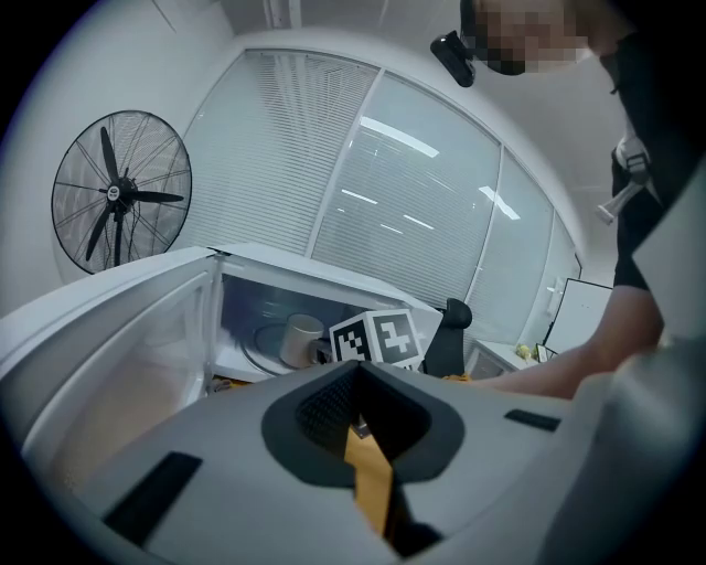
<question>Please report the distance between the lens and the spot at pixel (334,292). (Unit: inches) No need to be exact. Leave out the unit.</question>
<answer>11</answer>
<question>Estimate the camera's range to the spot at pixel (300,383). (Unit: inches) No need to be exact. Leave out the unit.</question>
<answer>3</answer>
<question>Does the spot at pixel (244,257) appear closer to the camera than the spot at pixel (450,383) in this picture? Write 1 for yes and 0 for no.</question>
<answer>0</answer>
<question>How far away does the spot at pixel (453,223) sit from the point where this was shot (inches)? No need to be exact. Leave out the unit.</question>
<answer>37</answer>
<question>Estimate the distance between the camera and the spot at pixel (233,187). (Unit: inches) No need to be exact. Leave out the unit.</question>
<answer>28</answer>
